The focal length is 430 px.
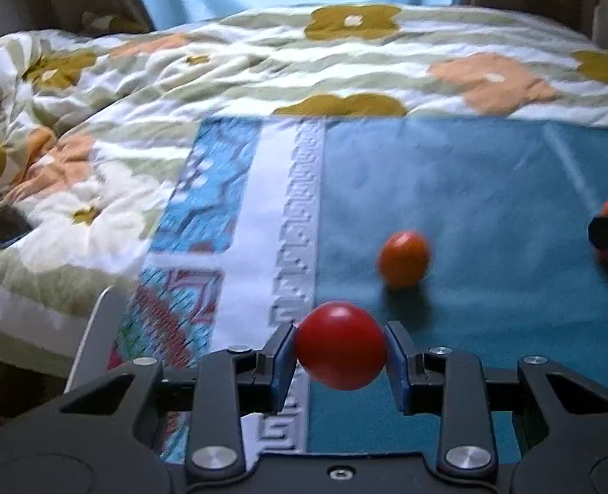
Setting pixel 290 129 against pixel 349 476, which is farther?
pixel 290 129

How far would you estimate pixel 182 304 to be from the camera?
0.926ft

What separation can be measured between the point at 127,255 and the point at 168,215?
0.890 ft

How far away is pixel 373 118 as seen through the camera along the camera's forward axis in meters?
0.418

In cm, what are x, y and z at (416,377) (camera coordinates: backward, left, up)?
(-10.3, -2.8, -3.3)

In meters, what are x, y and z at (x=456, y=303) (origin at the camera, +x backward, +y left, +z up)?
(-0.263, -0.097, -0.036)

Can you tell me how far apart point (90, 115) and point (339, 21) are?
0.707 metres

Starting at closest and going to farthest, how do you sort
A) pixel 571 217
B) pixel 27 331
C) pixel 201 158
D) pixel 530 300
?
pixel 530 300, pixel 571 217, pixel 201 158, pixel 27 331

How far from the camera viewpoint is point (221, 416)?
0.254 feet

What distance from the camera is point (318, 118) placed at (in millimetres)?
426

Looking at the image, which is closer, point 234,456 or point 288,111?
point 234,456

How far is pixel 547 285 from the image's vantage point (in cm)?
26.1

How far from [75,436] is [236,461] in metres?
0.030

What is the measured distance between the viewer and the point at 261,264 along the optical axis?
30.1 centimetres

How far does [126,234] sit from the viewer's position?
609 millimetres

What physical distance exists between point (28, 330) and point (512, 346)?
2.088ft

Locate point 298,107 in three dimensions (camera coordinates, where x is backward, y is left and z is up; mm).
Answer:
(-808, 14, 271)

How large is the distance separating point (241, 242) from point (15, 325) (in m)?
0.485

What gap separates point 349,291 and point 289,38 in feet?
3.214

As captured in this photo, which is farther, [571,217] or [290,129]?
[290,129]

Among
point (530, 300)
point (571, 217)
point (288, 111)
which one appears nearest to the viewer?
point (530, 300)

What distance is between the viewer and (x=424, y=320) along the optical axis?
0.843ft

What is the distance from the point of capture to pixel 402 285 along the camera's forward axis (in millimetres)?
264
